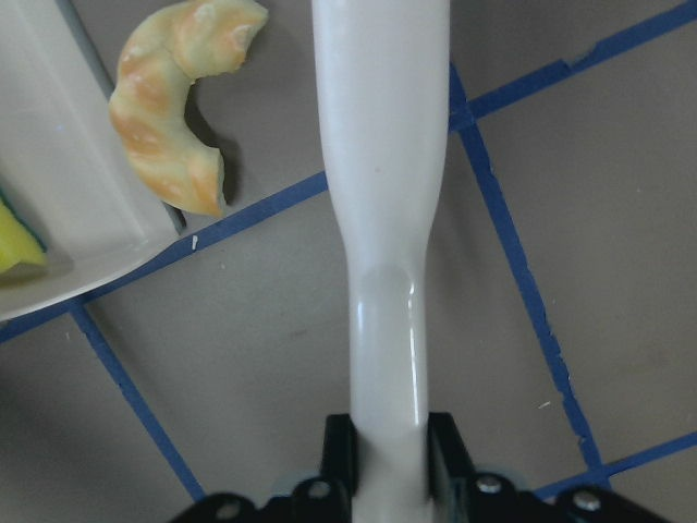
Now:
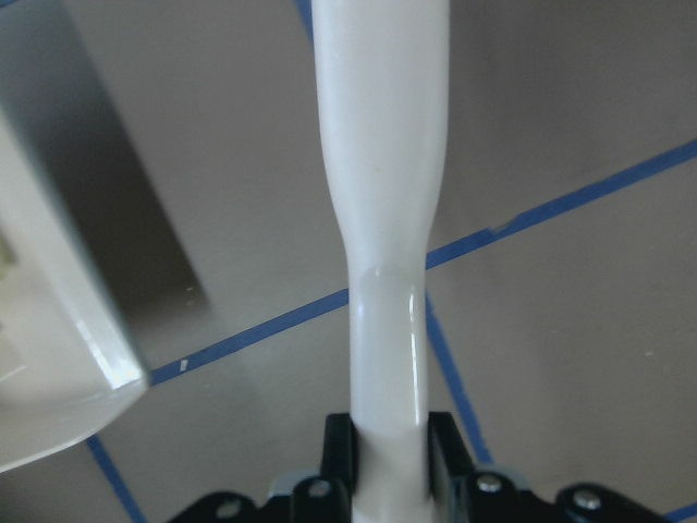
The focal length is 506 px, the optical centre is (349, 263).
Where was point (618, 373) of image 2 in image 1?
out of view
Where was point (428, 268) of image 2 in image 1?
[488, 113]
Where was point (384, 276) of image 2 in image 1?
moved
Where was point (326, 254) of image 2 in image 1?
hidden
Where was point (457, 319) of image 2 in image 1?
[522, 179]
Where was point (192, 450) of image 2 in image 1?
[208, 345]
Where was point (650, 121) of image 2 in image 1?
out of view
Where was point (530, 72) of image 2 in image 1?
out of view
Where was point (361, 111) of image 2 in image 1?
moved
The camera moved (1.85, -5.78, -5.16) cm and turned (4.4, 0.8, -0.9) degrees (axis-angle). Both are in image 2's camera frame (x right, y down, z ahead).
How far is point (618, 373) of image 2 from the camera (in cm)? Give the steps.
Match in image 1: out of view, so can't triangulate
Depth by eye ~ 32.7 cm
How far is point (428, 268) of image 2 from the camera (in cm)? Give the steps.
Match in image 1: (488, 113)
Lens distortion: small
With the camera's turn undone = (488, 113) rotated by (-4.4, -0.8, 0.9) degrees = (480, 157)
Parallax in y = 157 - 268 = -111 px
Pixels from centre = 157 - 263 = -106 px
Depth = (focal length * move down - pixels from centre * move ahead) / parallax = (506 * (-5.78) - (-106) * (-5.16)) / (-111) = (-2924.68 - 546.96) / (-111) = -3471.64 / (-111) = 31.3 cm
